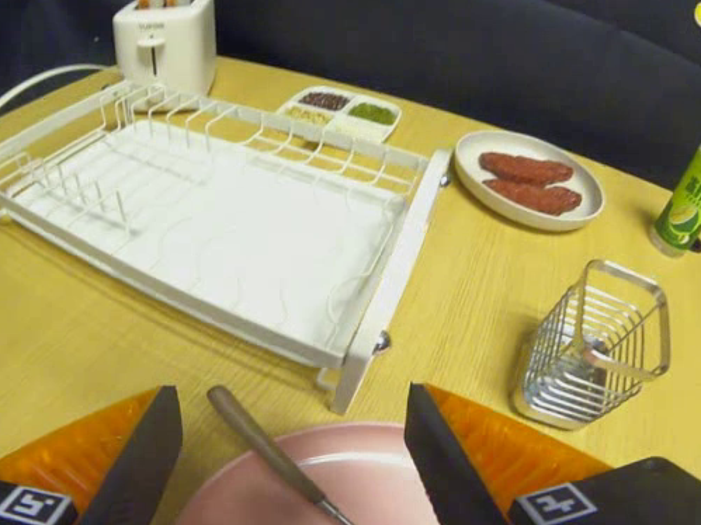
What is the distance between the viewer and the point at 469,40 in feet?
2.07

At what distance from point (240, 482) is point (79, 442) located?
0.16 m

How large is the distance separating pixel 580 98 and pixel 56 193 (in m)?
0.77

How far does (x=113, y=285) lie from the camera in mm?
338

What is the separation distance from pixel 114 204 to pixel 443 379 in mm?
346

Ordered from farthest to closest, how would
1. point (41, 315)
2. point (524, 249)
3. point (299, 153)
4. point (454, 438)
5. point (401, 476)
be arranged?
point (299, 153) > point (524, 249) > point (41, 315) > point (401, 476) > point (454, 438)

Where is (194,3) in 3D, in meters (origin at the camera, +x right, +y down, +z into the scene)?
(-0.196, -0.383, 0.481)

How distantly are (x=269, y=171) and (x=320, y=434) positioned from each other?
0.32 meters

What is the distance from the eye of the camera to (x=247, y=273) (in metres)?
0.37

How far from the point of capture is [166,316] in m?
0.33

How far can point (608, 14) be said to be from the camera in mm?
536

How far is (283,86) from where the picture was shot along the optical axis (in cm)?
65.2

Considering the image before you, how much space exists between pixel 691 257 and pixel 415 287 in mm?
406

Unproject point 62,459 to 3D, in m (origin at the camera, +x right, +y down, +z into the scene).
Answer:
(-0.069, 0.059, 0.088)

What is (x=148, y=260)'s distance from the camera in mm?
356

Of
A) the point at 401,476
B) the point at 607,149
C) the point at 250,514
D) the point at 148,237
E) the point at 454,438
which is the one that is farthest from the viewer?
the point at 607,149

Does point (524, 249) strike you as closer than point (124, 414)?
No

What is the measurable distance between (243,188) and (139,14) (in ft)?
0.94

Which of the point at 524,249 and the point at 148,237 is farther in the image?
the point at 524,249

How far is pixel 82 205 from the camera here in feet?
1.29

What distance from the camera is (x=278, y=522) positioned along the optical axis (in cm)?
22.3

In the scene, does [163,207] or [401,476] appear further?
[163,207]

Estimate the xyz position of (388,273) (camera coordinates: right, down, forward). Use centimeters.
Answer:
(2.0, 0.7, 24.5)
